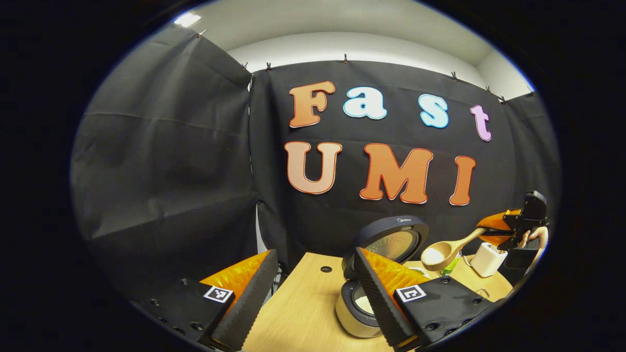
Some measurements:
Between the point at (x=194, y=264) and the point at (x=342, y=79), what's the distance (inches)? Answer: About 54.4 inches
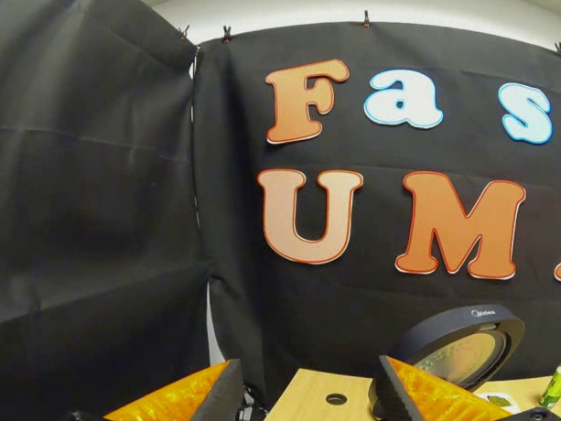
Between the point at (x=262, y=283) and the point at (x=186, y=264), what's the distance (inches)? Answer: About 11.2 inches
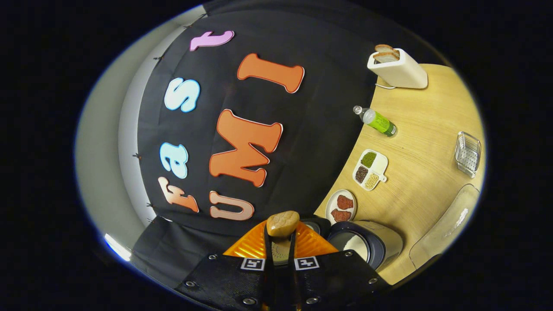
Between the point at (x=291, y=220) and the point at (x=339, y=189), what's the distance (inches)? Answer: About 27.9 inches
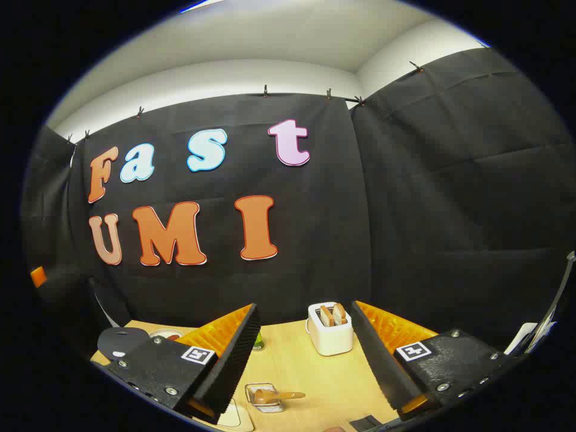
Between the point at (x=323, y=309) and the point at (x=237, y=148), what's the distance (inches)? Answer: About 33.7 inches
